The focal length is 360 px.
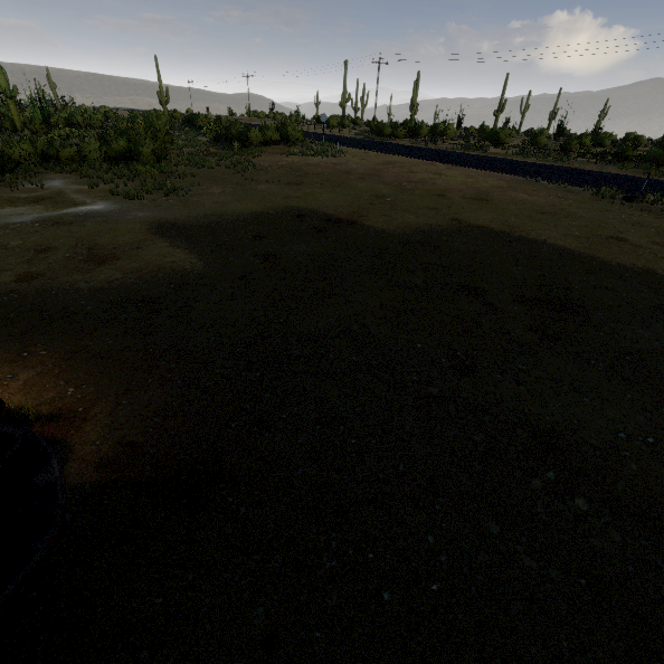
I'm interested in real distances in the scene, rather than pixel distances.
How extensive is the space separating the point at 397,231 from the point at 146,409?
8852 mm

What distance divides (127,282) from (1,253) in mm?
4106

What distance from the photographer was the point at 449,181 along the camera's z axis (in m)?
18.7

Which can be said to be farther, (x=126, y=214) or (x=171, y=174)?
(x=171, y=174)

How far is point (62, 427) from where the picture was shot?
12.8 feet

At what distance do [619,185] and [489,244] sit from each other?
1501cm

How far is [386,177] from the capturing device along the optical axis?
64.7ft

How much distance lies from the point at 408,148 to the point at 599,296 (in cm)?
3146

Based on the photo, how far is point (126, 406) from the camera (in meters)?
4.22

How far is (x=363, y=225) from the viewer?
456 inches

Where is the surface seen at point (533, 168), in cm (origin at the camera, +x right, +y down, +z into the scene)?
(1356, -1099, 2376)

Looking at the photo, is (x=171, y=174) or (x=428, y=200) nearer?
(x=428, y=200)

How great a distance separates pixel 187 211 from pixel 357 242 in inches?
251

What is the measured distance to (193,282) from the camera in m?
7.41

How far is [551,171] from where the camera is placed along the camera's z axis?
22.6 meters

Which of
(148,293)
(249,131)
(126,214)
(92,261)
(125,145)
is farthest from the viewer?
(249,131)

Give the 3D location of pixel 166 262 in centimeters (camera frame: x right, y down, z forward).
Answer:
(-379, -160, 830)

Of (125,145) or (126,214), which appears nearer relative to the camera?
(126,214)

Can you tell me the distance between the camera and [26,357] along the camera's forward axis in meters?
5.05

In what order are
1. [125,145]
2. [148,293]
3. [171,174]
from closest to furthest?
1. [148,293]
2. [171,174]
3. [125,145]

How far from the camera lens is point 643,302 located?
23.3 ft

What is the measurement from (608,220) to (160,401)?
608 inches

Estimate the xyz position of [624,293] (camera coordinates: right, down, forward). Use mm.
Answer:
(6210, -821, 7443)
